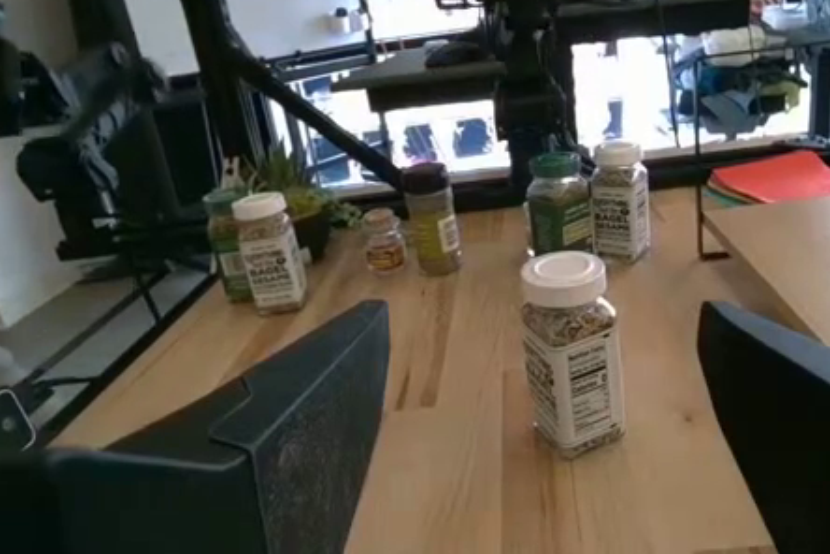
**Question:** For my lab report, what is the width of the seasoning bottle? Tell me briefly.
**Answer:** Just about 5.1 centimetres.

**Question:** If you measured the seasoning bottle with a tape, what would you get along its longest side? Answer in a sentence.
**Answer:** I make the seasoning bottle about 11.4 centimetres.

